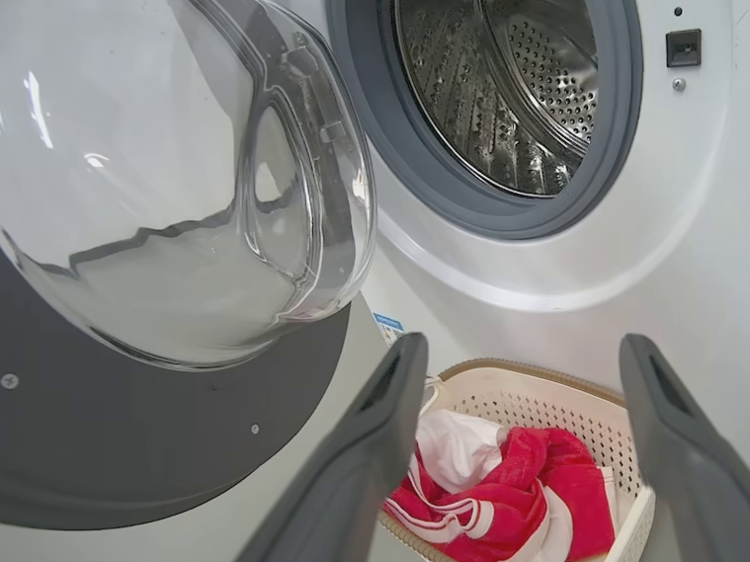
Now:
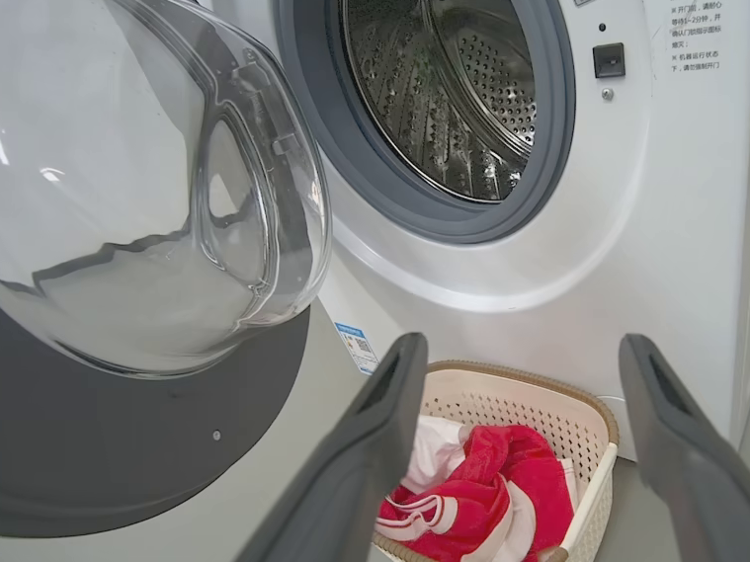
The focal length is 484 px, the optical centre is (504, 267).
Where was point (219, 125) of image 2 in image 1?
[267, 112]
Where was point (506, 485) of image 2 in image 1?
[543, 491]
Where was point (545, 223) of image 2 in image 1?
[600, 220]
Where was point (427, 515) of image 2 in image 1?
[462, 517]
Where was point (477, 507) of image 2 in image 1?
[514, 513]
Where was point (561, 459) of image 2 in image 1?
[601, 467]
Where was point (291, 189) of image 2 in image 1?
[337, 179]
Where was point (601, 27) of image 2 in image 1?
[677, 11]
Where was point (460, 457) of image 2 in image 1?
[497, 459]
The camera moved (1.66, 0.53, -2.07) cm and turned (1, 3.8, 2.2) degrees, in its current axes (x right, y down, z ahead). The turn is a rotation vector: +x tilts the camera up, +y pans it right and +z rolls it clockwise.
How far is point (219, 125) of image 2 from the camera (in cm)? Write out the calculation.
In image 1: (267, 112)
Lens distortion: small
With the camera's turn undone = (267, 112) rotated by (-1, -3.8, -2.2) degrees = (221, 126)
Parallax in x = 221 - 219 = 2 px, too small to triangulate
Estimated depth ≈ 36.3 cm
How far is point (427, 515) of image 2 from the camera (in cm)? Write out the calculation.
In image 1: (462, 517)
Lens distortion: small
With the camera's turn undone = (462, 517) rotated by (-1, -3.8, -2.2) degrees = (439, 532)
Parallax in y = 532 - 515 = 17 px
Pixels from centre = 532 - 267 = 265 px
Depth = (focal length · move down - pixels from centre · move ahead) / parallax = (484 · 0.53 - 265 · (-2.07)) / 17 = (256.52 - (-548.55)) / 17 = 805.07 / 17 = 47.4 cm
